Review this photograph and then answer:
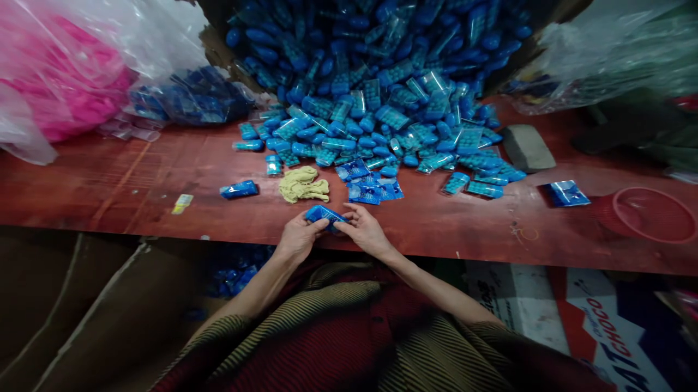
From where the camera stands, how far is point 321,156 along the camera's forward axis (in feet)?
1.257

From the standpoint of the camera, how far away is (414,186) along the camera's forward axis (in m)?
0.388

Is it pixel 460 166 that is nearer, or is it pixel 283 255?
pixel 283 255

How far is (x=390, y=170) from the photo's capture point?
391 millimetres

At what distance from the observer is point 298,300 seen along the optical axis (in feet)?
0.776

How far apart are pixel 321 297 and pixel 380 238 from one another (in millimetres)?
139

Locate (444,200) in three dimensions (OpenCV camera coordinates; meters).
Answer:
(0.222, 0.011, 0.378)

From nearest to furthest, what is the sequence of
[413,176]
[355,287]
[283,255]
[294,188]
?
[283,255], [355,287], [294,188], [413,176]

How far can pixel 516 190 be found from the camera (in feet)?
1.281

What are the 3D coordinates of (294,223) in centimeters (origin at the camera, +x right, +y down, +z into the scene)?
(-8.4, 6.0, 29.0)

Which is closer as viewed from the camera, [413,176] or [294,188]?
[294,188]

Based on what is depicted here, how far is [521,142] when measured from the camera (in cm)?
38.6

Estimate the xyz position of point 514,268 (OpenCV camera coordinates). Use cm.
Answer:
(70.8, 39.5, 71.2)

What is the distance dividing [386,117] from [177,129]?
0.555m

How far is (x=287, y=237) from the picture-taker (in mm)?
265

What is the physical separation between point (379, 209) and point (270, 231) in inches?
9.35

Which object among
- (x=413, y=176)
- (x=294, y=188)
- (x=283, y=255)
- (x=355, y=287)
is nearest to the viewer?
(x=283, y=255)

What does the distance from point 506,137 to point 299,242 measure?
56.2 centimetres

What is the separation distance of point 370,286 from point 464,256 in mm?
204

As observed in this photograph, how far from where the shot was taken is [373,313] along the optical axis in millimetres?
221

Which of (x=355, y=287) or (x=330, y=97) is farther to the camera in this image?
(x=330, y=97)

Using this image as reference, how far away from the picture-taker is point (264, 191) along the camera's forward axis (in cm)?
39.1

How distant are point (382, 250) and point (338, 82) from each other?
439mm
